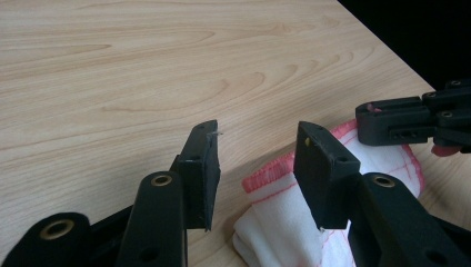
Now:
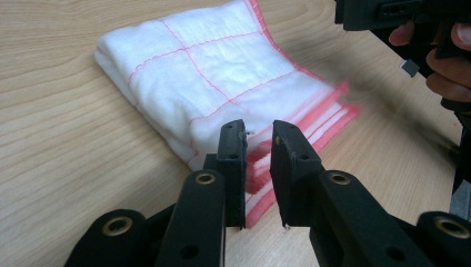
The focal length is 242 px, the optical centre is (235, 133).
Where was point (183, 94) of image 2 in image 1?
out of view
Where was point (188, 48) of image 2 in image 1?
hidden
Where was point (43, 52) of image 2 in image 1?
hidden
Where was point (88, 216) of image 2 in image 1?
out of view
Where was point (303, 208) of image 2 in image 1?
on the gripper
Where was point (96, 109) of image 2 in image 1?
out of view
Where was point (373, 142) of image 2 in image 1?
out of view
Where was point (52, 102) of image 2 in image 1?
out of view
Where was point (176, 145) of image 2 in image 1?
out of view
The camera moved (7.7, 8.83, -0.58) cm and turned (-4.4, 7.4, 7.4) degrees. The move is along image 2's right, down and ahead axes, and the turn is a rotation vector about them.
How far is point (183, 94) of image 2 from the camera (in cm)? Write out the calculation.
Same point in image 1: out of view, so can't triangulate
Estimated depth ~ 13.4 cm
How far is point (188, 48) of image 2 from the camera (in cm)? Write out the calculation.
Same point in image 1: hidden, so can't triangulate
Estimated depth ~ 15.6 cm
